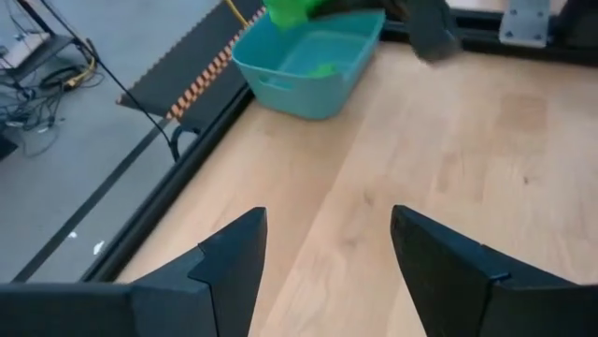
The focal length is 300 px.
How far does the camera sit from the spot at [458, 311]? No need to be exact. I'd estimate 7 centimeters.
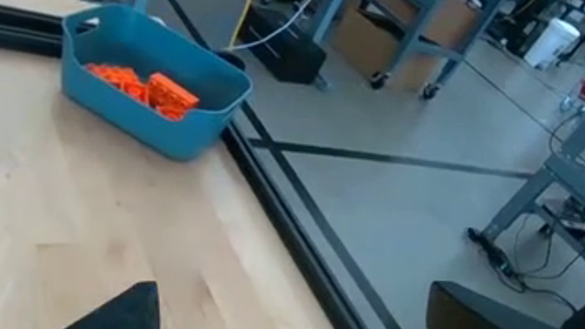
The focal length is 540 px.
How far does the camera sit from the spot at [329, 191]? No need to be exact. I'd estimate 249 centimeters.
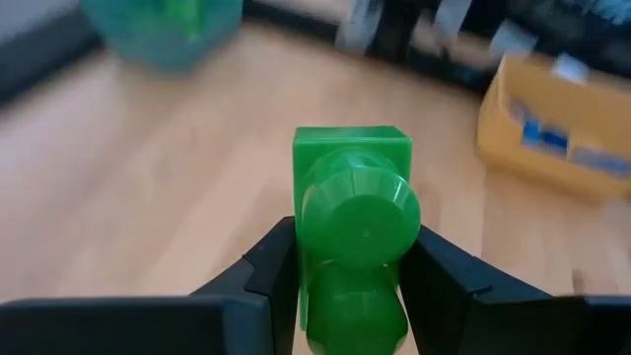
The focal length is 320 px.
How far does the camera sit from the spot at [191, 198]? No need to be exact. I'd estimate 30 centimeters.
